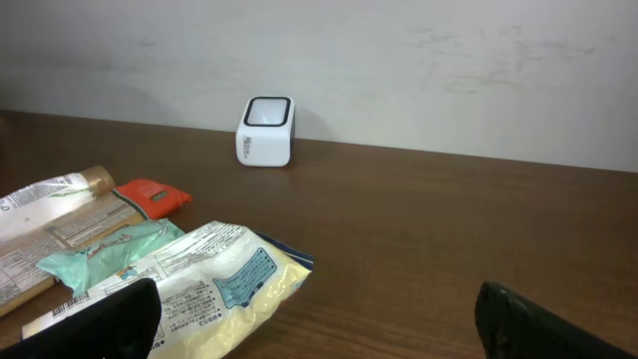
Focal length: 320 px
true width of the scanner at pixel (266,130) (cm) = 9
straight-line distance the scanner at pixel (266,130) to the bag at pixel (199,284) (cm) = 31
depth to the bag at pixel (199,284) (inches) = 11
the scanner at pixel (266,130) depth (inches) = 21
